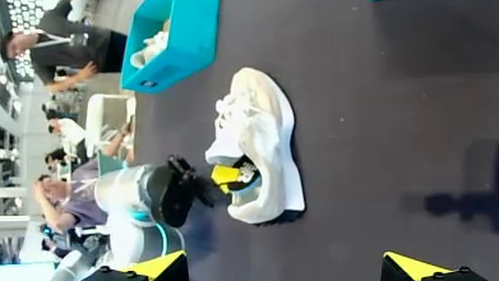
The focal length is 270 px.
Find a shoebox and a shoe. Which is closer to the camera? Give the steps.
Shoebox: pixel (181, 5), depth ≈ 54.0 cm
Shoe: pixel (255, 114), depth ≈ 42.2 cm
Depths: 42.2 < 54.0
Closer to the camera: shoe
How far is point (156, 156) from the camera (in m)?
0.83
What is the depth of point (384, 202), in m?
0.36
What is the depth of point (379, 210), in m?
0.37
